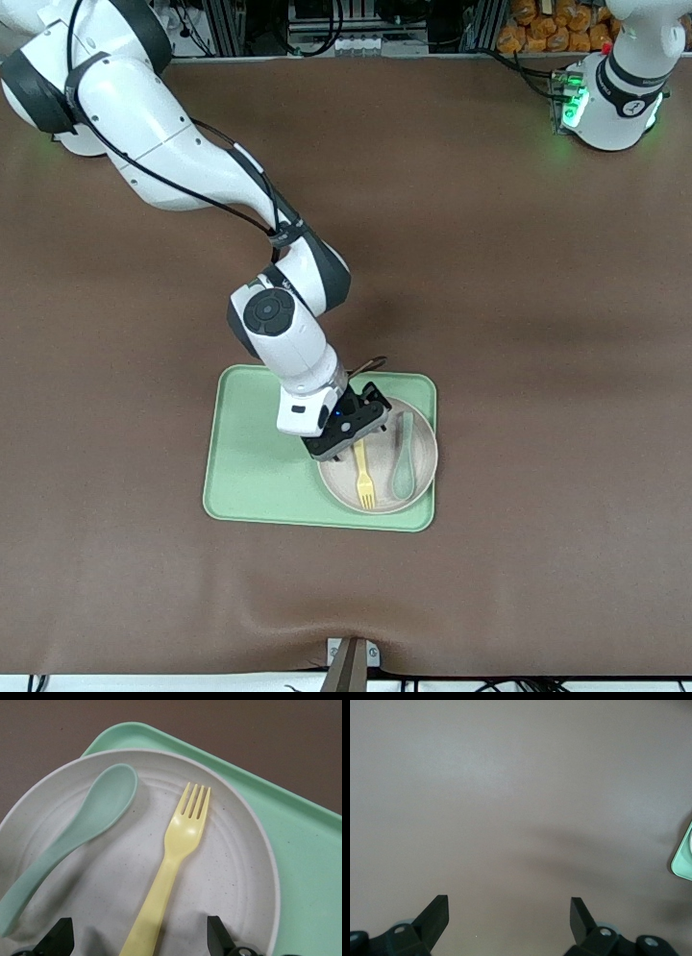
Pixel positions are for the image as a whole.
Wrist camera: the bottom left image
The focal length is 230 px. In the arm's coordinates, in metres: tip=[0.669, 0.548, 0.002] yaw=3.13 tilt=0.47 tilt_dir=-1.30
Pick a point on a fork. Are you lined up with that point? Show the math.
Fork: pixel (166, 882)
Going straight down, the gripper lands at: (141, 924)
Offset right in the picture: about 0.020 m
Offset up in the picture: about 0.028 m
Picture right, in the arm's axes = (cos(yaw), sin(yaw)) = (cos(3.13), sin(3.13)) = (-1.000, 0.012)
Picture up, in the arm's axes = (-sin(yaw), cos(yaw)) = (-0.012, -1.000)
Move = offset right * picture right + offset up * picture up = 0.020 * (-1.000, 0.012) + 0.028 * (-0.012, -1.000) = (-0.020, -0.028) m
Goal = tip + move = (0.669, 0.548) + (-0.020, -0.028) = (0.649, 0.520) m
Distance to move = sqrt((-0.020)^2 + (-0.028)^2) = 0.034 m
Lined up (within 0.02 m)? 0.034 >= 0.02, so no
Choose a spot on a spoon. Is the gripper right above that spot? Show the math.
Spoon: pixel (72, 841)
Going straight down, the gripper lands at: (141, 924)
Offset right in the picture: about -0.042 m
Offset up in the picture: about 0.055 m
Picture right, in the arm's axes = (cos(yaw), sin(yaw)) = (cos(3.13), sin(3.13)) = (-1.000, 0.012)
Picture up, in the arm's axes = (-sin(yaw), cos(yaw)) = (-0.012, -1.000)
Move = offset right * picture right + offset up * picture up = -0.042 * (-1.000, 0.012) + 0.055 * (-0.012, -1.000) = (0.041, -0.056) m
Goal = tip + move = (0.669, 0.548) + (0.041, -0.056) = (0.710, 0.492) m
Distance to move = sqrt(0.041^2 + (-0.056)^2) = 0.069 m
Lined up (within 0.02 m)? 0.069 >= 0.02, so no
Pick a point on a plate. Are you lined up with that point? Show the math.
Plate: pixel (125, 869)
Going straight down, the gripper lands at: (141, 924)
Offset right in the picture: about -0.010 m
Offset up in the picture: about 0.039 m
Picture right, in the arm's axes = (cos(yaw), sin(yaw)) = (cos(3.13), sin(3.13)) = (-1.000, 0.012)
Picture up, in the arm's axes = (-sin(yaw), cos(yaw)) = (-0.012, -1.000)
Move = offset right * picture right + offset up * picture up = -0.010 * (-1.000, 0.012) + 0.039 * (-0.012, -1.000) = (0.010, -0.039) m
Goal = tip + move = (0.669, 0.548) + (0.010, -0.039) = (0.679, 0.509) m
Distance to move = sqrt(0.010^2 + (-0.039)^2) = 0.040 m
Lined up (within 0.02 m)? 0.040 >= 0.02, so no
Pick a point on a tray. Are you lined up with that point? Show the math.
Tray: pixel (314, 876)
Going straight down, the gripper lands at: (141, 924)
Offset right in the picture: about 0.123 m
Offset up in the picture: about 0.030 m
Picture right, in the arm's axes = (cos(yaw), sin(yaw)) = (cos(3.13), sin(3.13)) = (-1.000, 0.012)
Picture up, in the arm's axes = (-sin(yaw), cos(yaw)) = (-0.012, -1.000)
Move = offset right * picture right + offset up * picture up = 0.123 * (-1.000, 0.012) + 0.030 * (-0.012, -1.000) = (-0.123, -0.029) m
Goal = tip + move = (0.669, 0.548) + (-0.123, -0.029) = (0.546, 0.519) m
Distance to move = sqrt((-0.123)^2 + (-0.029)^2) = 0.126 m
Lined up (within 0.02 m)? 0.126 >= 0.02, so no
